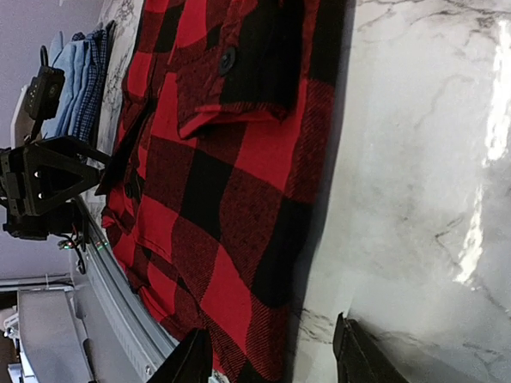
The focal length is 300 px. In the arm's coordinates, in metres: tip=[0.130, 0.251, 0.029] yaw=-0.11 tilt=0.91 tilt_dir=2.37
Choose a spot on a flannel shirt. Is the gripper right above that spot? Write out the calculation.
Flannel shirt: at (210, 181)
Spot straight below the gripper: (308, 324)
Gap right in the picture ≈ -0.052 m
Gap up in the picture ≈ 0.060 m
Picture right, in the arm's axes = (cos(yaw), sin(yaw)) = (cos(-0.11), sin(-0.11)) = (0.994, -0.110)
Picture up, in the arm's axes = (-sin(yaw), cos(yaw)) = (0.110, 0.994)
Move = gap right * picture right + gap up * picture up = -0.052 * (0.994, -0.110) + 0.060 * (0.110, 0.994) = (-0.045, 0.065) m
Target = tip + move = (0.130, 0.251) + (-0.045, 0.065) = (0.085, 0.316) m
Distance to move = sqrt((-0.045)^2 + 0.065^2) = 0.079 m
Lined up (within 0.02 m)? 0.079 >= 0.02, so no
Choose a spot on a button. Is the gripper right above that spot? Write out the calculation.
Button: at (228, 60)
Spot straight below the gripper: (308, 324)
Gap right in the picture ≈ -0.016 m
Gap up in the picture ≈ 0.104 m
Picture right, in the arm's axes = (cos(yaw), sin(yaw)) = (cos(-0.11), sin(-0.11)) = (0.994, -0.110)
Picture up, in the arm's axes = (-sin(yaw), cos(yaw)) = (0.110, 0.994)
Move = gap right * picture right + gap up * picture up = -0.016 * (0.994, -0.110) + 0.104 * (0.110, 0.994) = (-0.004, 0.105) m
Target = tip + move = (0.130, 0.251) + (-0.004, 0.105) = (0.126, 0.356) m
Distance to move = sqrt((-0.004)^2 + 0.105^2) = 0.105 m
Lined up (within 0.02 m)? 0.105 >= 0.02, so no
